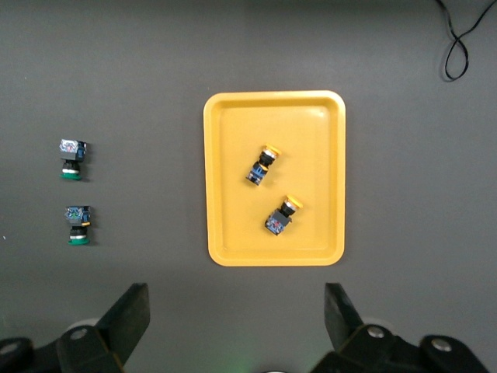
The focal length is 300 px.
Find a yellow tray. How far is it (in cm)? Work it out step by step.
Location: (303, 122)
Edges: (274, 92), (274, 265)
Apparent size = 265 − 92 = 173 px
Actual size ≈ 33.1 cm
Depth = focal length × actual size ÷ apparent size = 300 × 33.1 ÷ 173 = 57.4 cm
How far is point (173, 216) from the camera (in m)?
0.619
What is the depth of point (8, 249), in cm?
64.6
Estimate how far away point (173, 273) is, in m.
0.631
